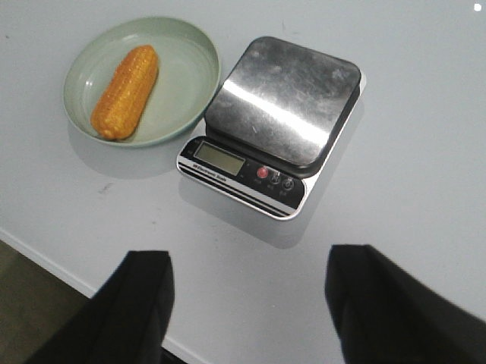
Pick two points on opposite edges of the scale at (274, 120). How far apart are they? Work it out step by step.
True size: about 14.2 cm
Edge pixels: (216, 93), (331, 150)
Apparent size = sqrt((331 - 216)^2 + (150 - 93)^2) = 128 px
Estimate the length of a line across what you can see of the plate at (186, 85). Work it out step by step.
True size: about 19.5 cm
Edge pixels: (70, 118), (214, 46)
Apparent size = sqrt((214 - 70)^2 + (118 - 46)^2) = 161 px
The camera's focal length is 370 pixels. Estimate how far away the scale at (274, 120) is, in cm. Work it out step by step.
Depth = focal length * true size / apparent size = 370 * 14.2 / 128 = 41.0 cm
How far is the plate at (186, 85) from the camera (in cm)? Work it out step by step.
Depth = focal length * true size / apparent size = 370 * 19.5 / 161 = 44.8 cm
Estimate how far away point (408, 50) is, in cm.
46.7
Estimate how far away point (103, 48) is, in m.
0.50
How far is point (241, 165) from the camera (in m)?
0.39
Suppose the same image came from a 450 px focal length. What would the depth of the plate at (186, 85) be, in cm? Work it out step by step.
Depth = focal length * true size / apparent size = 450 * 19.5 / 161 = 54.5 cm
